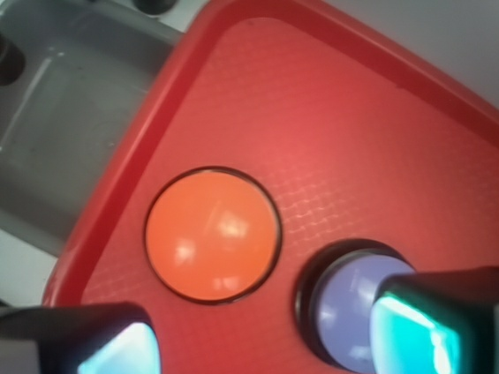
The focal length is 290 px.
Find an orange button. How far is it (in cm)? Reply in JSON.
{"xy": [213, 235], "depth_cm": 15.6}
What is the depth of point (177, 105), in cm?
19.0
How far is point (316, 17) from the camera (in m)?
0.20
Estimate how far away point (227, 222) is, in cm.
15.7
